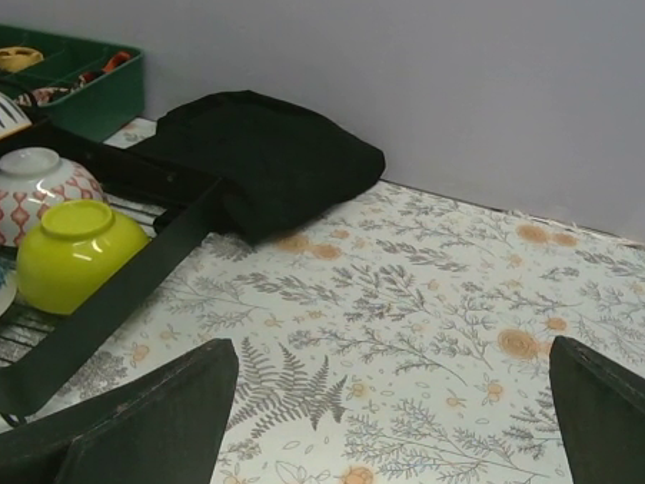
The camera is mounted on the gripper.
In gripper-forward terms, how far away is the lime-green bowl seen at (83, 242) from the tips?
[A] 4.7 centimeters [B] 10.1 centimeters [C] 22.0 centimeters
C
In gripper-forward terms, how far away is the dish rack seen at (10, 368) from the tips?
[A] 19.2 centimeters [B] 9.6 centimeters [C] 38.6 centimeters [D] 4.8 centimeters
B
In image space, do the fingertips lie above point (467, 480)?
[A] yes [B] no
A
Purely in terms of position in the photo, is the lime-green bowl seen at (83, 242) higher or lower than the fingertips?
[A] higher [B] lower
A
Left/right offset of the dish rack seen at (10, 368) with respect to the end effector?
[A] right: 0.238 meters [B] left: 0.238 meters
B
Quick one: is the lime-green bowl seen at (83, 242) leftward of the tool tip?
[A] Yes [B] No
A
